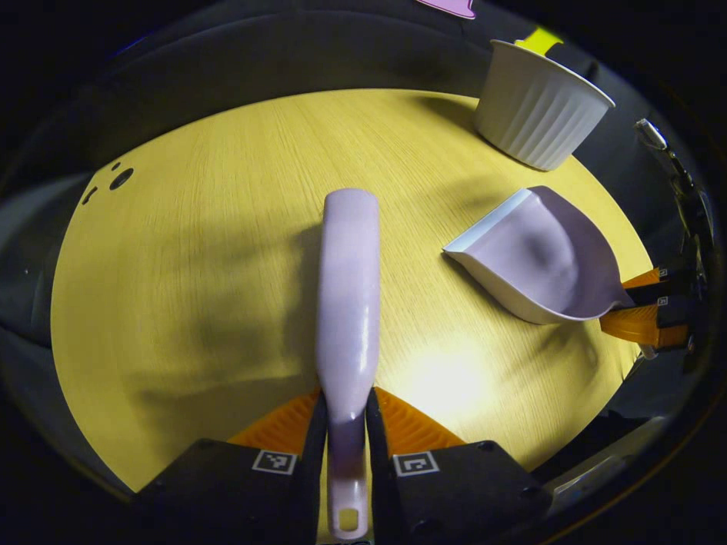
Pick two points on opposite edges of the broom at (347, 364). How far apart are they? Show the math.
Real size ~ 3.2 cm
Opposite edges: (317, 364), (377, 365)
Size in the image = sqrt((377 - 317)**2 + (365 - 364)**2) = 60 px
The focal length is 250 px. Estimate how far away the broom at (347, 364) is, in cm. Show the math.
Depth = focal length * real size / size in the image = 250 * 3.2 / 60 = 13.3 cm
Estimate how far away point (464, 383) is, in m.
0.18
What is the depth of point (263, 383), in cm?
17.5
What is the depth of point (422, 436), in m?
0.08
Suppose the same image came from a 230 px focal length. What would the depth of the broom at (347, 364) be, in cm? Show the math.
Depth = focal length * real size / size in the image = 230 * 3.2 / 60 = 12.3 cm
